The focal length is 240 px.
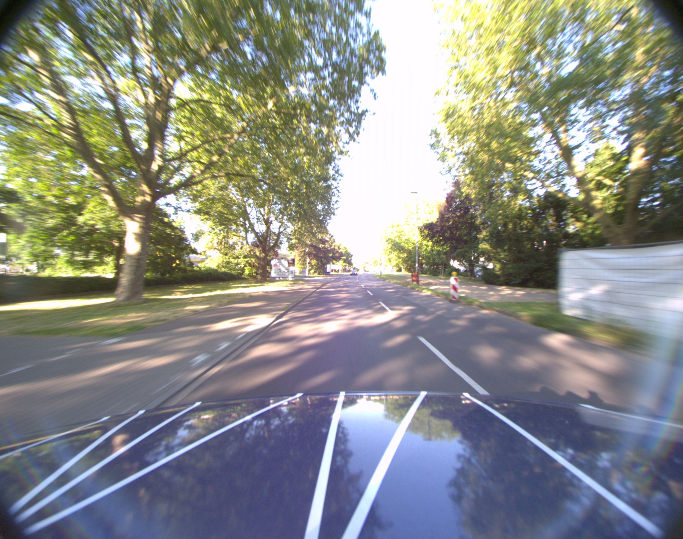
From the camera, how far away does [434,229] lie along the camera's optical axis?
3173 centimetres

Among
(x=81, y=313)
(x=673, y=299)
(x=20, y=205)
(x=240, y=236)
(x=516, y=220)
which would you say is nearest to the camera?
(x=673, y=299)

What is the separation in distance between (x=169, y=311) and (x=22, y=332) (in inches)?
128

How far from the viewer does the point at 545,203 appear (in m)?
19.5

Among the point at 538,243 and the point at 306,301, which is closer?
the point at 306,301

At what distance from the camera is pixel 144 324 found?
23.0 ft

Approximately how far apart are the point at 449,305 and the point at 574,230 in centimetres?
1632

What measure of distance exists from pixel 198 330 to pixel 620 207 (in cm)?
2380

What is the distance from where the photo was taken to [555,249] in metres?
17.6

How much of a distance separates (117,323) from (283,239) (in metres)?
27.5

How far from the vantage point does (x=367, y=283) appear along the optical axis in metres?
21.4

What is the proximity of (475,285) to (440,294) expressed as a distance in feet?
20.1

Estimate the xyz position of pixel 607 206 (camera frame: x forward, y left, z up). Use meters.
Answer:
(15.88, -17.54, 4.36)

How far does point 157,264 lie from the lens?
66.8 feet

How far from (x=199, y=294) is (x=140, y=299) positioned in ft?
15.4

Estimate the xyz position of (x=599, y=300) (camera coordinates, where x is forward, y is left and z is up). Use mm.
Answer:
(5578, -5978, -651)

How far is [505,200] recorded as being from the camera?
68.6 ft

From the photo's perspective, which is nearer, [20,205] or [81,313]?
[81,313]

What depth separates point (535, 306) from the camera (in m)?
8.23

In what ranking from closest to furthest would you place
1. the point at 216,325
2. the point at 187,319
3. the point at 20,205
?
the point at 216,325
the point at 187,319
the point at 20,205

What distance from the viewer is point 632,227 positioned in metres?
12.3

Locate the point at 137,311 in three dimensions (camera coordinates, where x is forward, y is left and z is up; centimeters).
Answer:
(936, 800, -154)

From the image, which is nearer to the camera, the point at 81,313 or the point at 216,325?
the point at 216,325
